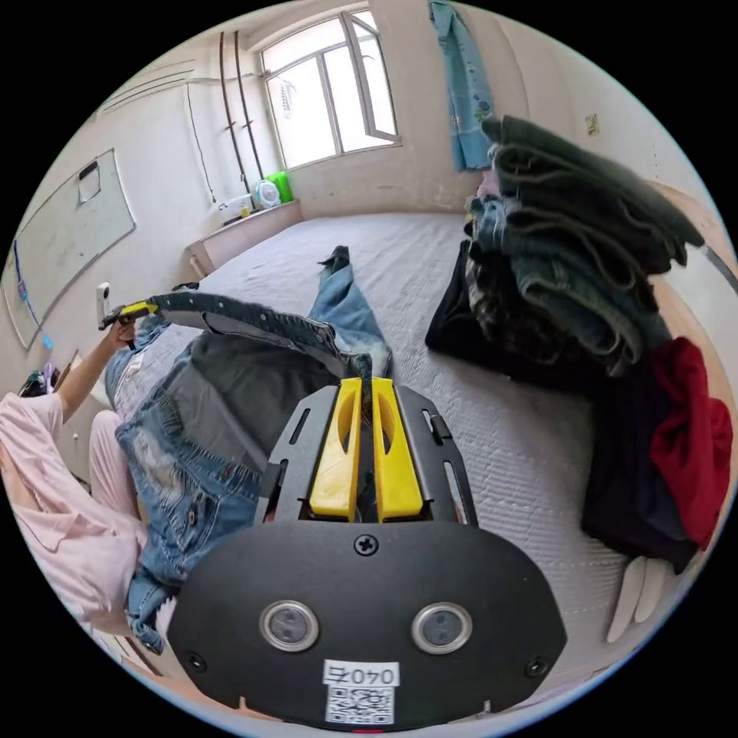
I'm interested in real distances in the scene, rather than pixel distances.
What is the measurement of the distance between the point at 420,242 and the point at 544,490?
3.167ft

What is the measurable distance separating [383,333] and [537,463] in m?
0.358

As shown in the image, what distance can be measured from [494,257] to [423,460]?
0.251m

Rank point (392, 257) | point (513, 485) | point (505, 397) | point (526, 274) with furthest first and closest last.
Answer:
point (392, 257)
point (505, 397)
point (513, 485)
point (526, 274)

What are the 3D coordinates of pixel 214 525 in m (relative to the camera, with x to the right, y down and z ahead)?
(-0.204, 0.190, 0.194)

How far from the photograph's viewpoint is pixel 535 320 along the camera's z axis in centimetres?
23.5

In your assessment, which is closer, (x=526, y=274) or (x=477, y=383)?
(x=526, y=274)

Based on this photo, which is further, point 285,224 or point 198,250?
point 285,224

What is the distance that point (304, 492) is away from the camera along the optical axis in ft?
0.201

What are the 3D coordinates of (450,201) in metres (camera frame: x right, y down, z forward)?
(0.599, -1.344, 1.258)

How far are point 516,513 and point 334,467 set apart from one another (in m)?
0.258

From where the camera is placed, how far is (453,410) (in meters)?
0.302

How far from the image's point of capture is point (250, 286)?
0.766 meters

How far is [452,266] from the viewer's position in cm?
62.4

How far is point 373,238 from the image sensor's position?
945 mm

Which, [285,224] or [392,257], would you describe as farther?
[285,224]

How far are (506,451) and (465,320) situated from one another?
0.671 ft

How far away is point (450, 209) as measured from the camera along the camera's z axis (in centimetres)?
130.0

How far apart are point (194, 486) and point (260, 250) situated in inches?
58.03

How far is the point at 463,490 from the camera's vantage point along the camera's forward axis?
63mm

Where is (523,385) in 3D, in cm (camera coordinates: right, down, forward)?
(25.4, 1.2, 30.7)

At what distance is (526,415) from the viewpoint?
273 mm

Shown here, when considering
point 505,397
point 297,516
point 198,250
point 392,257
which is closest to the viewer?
point 297,516
